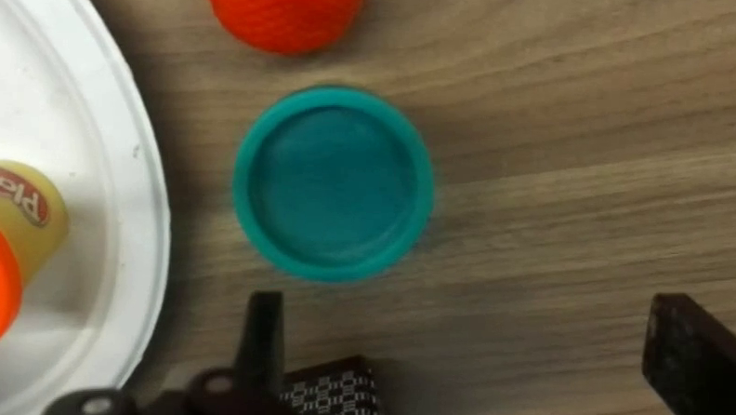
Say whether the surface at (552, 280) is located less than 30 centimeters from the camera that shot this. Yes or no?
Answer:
yes
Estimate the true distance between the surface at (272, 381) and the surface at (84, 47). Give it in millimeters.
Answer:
About 115 millimeters apart.
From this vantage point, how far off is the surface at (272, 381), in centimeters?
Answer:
It's 12.8 centimeters away.
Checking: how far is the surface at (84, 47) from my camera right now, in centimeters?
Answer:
Looks like 18.8 centimeters.
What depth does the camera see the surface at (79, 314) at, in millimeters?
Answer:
230 millimeters, roughly.
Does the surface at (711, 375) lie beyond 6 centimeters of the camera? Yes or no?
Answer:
yes
